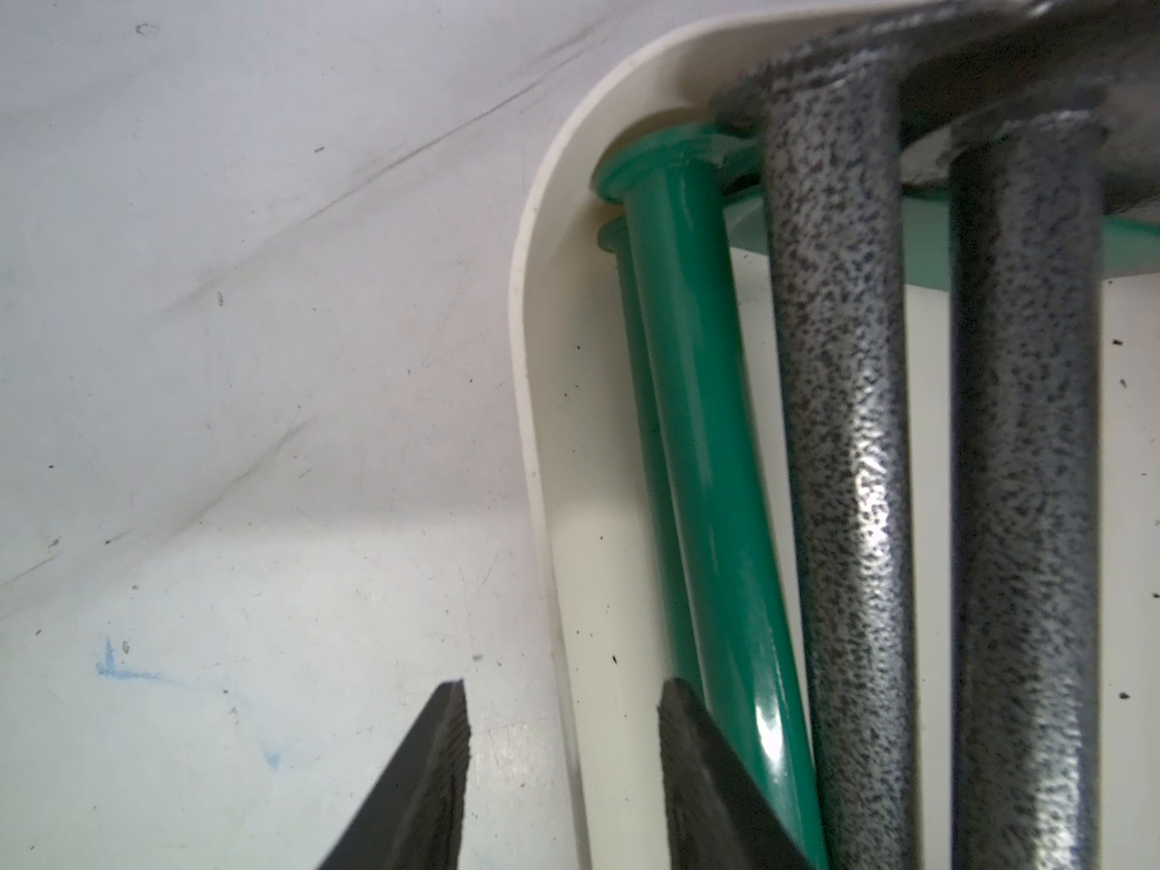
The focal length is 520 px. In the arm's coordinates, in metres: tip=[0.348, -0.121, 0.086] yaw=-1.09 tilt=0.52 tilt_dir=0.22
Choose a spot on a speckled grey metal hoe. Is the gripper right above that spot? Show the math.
Speckled grey metal hoe: pixel (820, 107)
Spot straight below the gripper: (508, 586)
Offset right in the image ≈ 0.045 m
Offset up in the image ≈ 0.097 m
Image right, in the arm's axes = (cos(yaw), sin(yaw)) = (cos(-1.09), sin(-1.09)) = (0.462, -0.887)
Image up, in the arm's axes = (-sin(yaw), cos(yaw)) = (0.887, 0.462)
Move = offset right · image right + offset up · image up = 0.045 · (0.462, -0.887) + 0.097 · (0.887, 0.462) = (0.107, 0.005) m
Goal = tip + move = (0.348, -0.121) + (0.107, 0.005) = (0.455, -0.116) m
Distance to move = √(0.107² + 0.005²) = 0.107 m
Lined up (within 0.02 m)? 0.107 ≥ 0.02, so no
